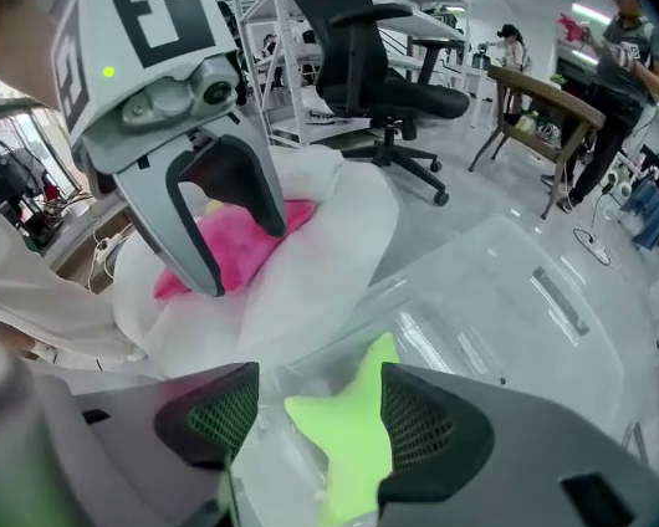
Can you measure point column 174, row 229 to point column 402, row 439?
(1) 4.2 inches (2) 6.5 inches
(2)
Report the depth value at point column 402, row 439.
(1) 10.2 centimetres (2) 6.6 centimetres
(2)
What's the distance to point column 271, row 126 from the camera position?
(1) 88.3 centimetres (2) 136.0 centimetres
(2)
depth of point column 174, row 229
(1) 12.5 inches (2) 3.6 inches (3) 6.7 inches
(2)
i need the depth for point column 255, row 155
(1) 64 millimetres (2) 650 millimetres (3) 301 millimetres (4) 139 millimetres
(4)
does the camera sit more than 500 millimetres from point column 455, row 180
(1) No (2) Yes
(2)
